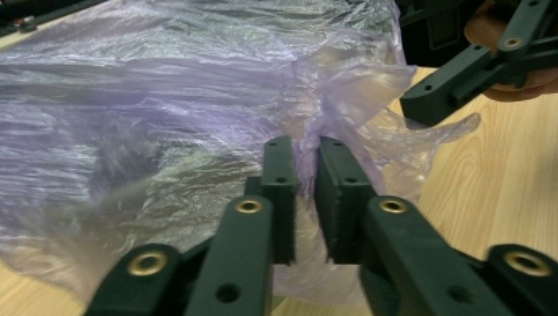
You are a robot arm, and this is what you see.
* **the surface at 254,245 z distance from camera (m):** 0.062
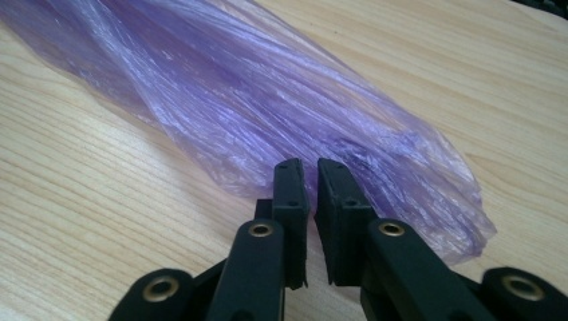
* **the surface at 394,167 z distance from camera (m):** 0.132
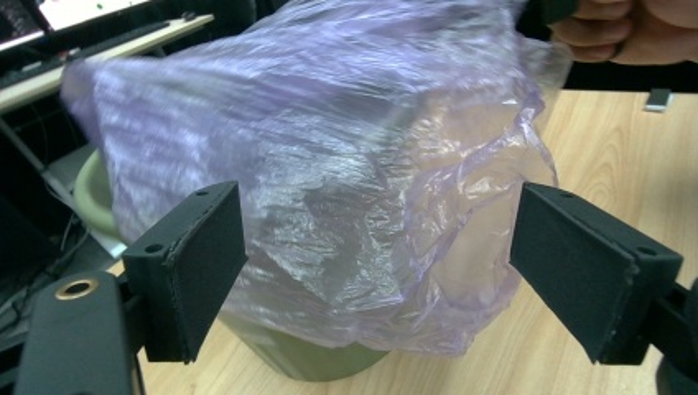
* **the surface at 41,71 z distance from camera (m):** 1.350
